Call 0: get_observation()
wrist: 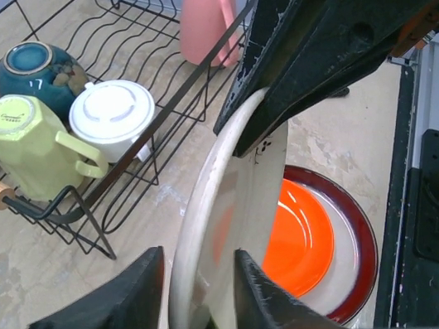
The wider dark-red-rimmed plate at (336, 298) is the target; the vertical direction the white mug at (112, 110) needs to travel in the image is down.
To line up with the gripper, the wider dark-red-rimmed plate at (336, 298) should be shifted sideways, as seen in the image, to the left.
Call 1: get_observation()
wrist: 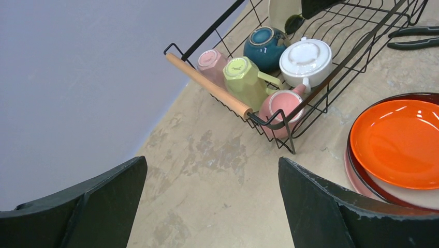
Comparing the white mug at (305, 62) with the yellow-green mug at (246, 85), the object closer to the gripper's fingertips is the yellow-green mug.
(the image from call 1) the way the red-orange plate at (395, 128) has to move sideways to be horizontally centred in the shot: left.
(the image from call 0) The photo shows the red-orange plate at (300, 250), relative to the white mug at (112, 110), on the right.
